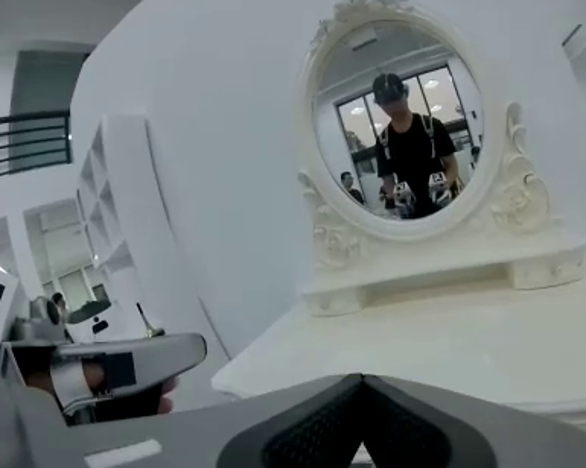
**Question:** What distance separates pixel 328,64 from the camera (millimeters)?
**Answer:** 608 mm.

**Question:** Depth-wise, pixel 443,186 or pixel 221,332: which comes first?
**Answer:** Pixel 443,186.

**Question:** Which object has the greater depth, pixel 187,339 or pixel 277,324?
**Answer:** Pixel 277,324.

